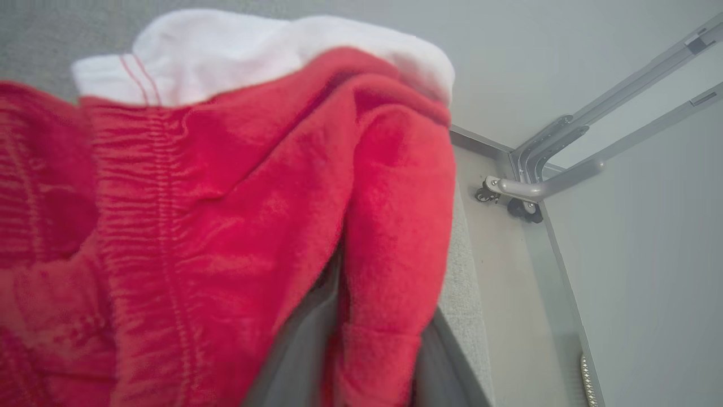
The spot at (573,185) — depth?
A. 3528 millimeters B. 1179 millimeters C. 682 millimeters D. 2040 millimeters
C. 682 millimeters
How far is the spot at (548,147) beyond the spot at (628,187) as seen from the camera?
A. 103 millimeters B. 195 millimeters
B. 195 millimeters
What depth would a depth sensor at the camera report for the spot at (615,323)?
A. 1033 millimeters B. 173 millimeters C. 569 millimeters D. 314 millimeters
C. 569 millimeters
How far does the spot at (653,158) lie from the point of view of this shot?
A. 312 millimeters B. 542 millimeters
B. 542 millimeters
How far into the scene is the spot at (658,234), counting from the camera?
A. 930 millimeters B. 514 millimeters
B. 514 millimeters
